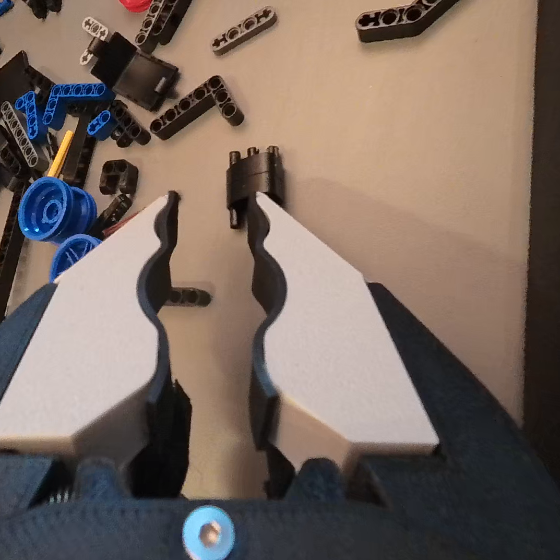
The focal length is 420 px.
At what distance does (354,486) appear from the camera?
2.71 inches

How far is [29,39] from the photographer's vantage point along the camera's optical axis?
22.5 centimetres

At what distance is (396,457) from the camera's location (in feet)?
0.22

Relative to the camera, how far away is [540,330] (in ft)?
0.42

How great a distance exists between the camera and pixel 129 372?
0.235 ft

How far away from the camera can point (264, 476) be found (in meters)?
0.15

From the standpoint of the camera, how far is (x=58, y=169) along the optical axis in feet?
0.65

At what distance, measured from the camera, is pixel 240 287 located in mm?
164

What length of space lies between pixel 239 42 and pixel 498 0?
9.6 cm

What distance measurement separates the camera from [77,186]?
0.19 meters

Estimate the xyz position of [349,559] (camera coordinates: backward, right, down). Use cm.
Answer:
(-5.2, 0.7, 3.1)

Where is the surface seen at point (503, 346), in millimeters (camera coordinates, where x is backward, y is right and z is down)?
(-137, 63, 18)

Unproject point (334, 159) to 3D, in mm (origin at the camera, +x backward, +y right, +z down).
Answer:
(-159, 19, -46)
